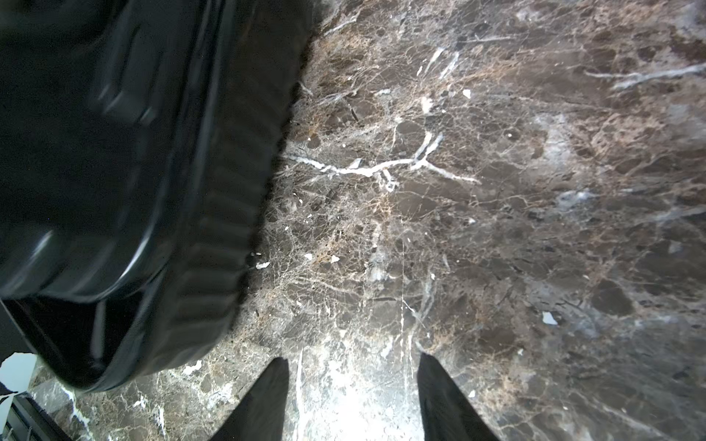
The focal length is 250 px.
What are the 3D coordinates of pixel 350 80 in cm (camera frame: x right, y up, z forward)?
(0.2, 13.8, 25.4)

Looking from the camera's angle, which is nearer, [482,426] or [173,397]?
[482,426]

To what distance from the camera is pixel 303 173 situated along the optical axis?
0.838 feet

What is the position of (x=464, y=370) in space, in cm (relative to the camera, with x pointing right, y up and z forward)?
(7.2, -8.5, 15.5)

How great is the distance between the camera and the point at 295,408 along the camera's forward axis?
20.0cm

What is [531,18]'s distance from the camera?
0.606ft

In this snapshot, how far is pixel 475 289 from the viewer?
162mm

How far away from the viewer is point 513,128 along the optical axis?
173 millimetres

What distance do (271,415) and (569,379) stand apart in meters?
0.154

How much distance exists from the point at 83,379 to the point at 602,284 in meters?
0.330

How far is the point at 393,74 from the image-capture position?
0.232 metres

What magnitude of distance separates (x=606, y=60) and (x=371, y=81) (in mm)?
168

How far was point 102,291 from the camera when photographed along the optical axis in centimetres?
15.6

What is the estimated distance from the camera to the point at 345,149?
23.7 centimetres

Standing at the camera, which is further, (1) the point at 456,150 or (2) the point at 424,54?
(2) the point at 424,54

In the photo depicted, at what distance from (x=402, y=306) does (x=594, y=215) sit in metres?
0.126

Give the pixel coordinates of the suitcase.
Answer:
(134, 191)

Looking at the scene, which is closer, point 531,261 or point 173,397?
point 531,261
